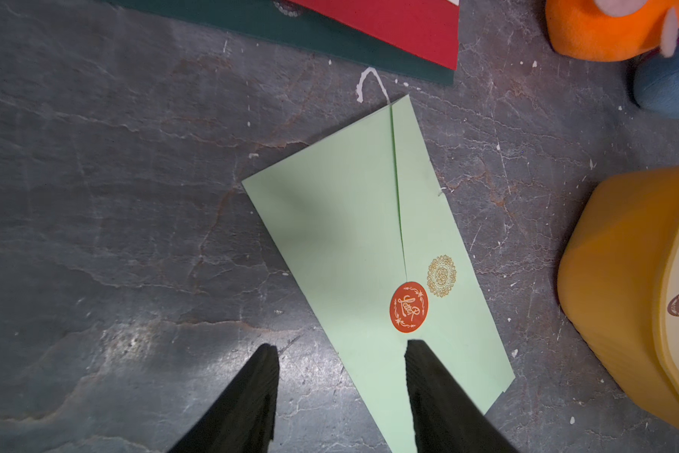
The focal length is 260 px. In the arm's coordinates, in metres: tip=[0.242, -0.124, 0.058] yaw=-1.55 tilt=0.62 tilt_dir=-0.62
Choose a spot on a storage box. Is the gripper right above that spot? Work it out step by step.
Storage box: at (617, 273)
Where the gripper would land: (307, 315)
Offset right in the image ≈ 0.211 m
Offset up in the image ≈ 0.013 m
Image right, in the arm's axes = (cos(yaw), sin(yaw)) = (cos(-1.55), sin(-1.55)) = (0.021, -1.000)
Image up, in the arm's axes = (-sin(yaw), cos(yaw)) = (1.000, 0.021)
Move = offset right × image right + offset up × image up = 0.211 × (0.021, -1.000) + 0.013 × (1.000, 0.021) = (0.017, -0.211) m
Target = tip + move = (0.242, -0.124) + (0.017, -0.211) = (0.259, -0.335) m
Distance to move = √(0.017² + (-0.211)²) = 0.212 m
Lined up (within 0.02 m)? 0.212 ≥ 0.02, so no
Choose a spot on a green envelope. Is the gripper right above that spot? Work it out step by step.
Green envelope: at (353, 234)
Where the gripper would land: (307, 315)
Offset right in the image ≈ 0.028 m
Offset up in the image ≈ 0.041 m
Image right, in the arm's axes = (cos(yaw), sin(yaw)) = (cos(-1.55), sin(-1.55)) = (0.021, -1.000)
Image up, in the arm's axes = (-sin(yaw), cos(yaw)) = (1.000, 0.021)
Move = offset right × image right + offset up × image up = 0.028 × (0.021, -1.000) + 0.041 × (1.000, 0.021) = (0.042, -0.027) m
Target = tip + move = (0.242, -0.124) + (0.042, -0.027) = (0.284, -0.151) m
Distance to move = √(0.042² + (-0.027)²) = 0.050 m
Lined up (within 0.02 m)? 0.050 ≥ 0.02, so no
